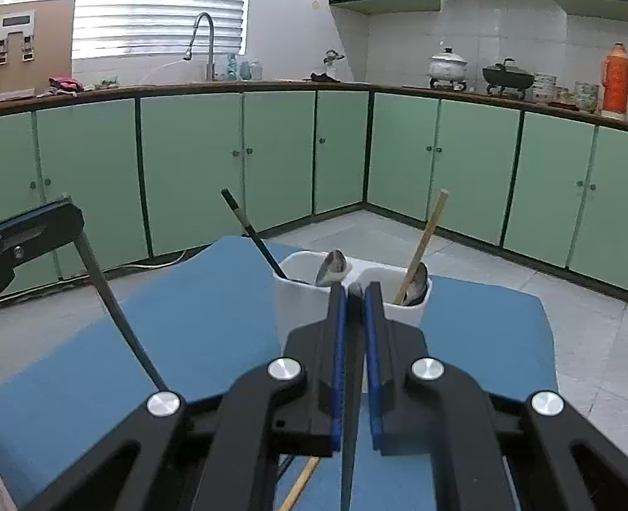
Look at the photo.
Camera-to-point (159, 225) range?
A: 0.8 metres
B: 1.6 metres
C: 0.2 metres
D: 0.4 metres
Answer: B: 1.6 metres
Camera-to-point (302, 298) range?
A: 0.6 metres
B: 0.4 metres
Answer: B: 0.4 metres
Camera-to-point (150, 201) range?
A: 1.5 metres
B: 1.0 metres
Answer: A: 1.5 metres
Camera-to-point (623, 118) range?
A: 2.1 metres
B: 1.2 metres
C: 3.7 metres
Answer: B: 1.2 metres
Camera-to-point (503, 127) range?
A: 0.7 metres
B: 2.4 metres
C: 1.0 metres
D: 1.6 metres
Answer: D: 1.6 metres
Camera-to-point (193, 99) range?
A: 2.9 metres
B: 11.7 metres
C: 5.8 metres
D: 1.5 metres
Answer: D: 1.5 metres
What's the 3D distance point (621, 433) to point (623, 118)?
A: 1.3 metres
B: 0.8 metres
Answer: A: 1.3 metres
